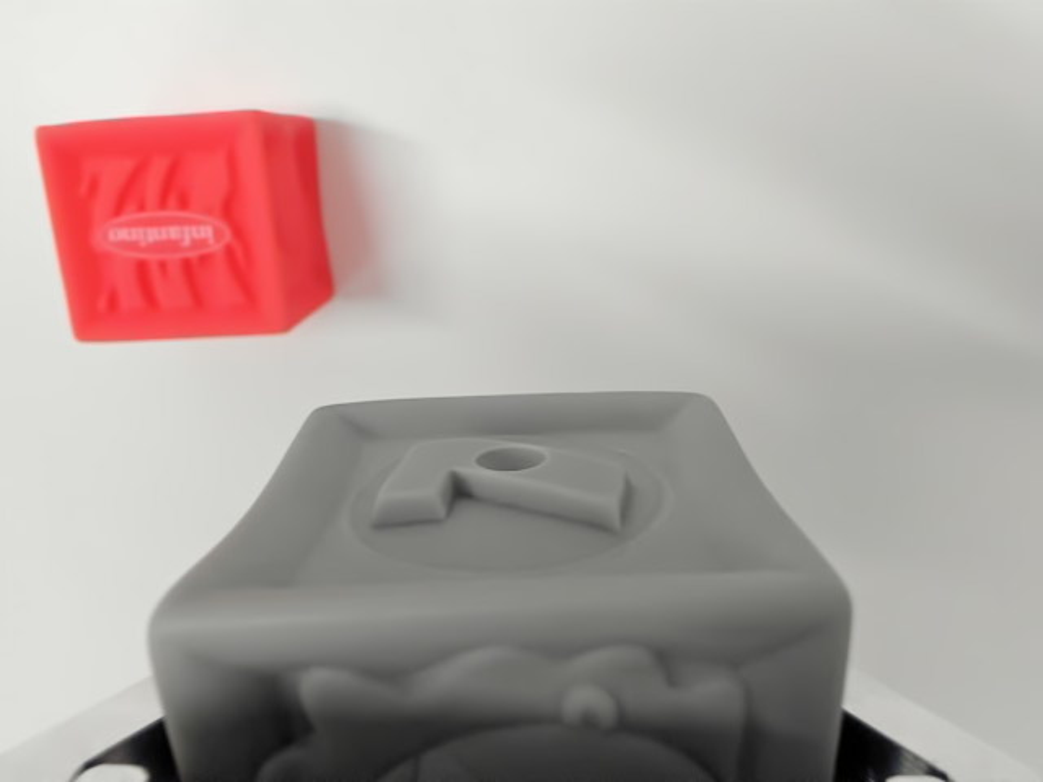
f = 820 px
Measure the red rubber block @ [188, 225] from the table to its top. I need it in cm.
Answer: 5.2 centimetres
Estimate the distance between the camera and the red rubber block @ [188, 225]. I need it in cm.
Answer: 20.3 centimetres
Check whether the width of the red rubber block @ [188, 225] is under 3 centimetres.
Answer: no
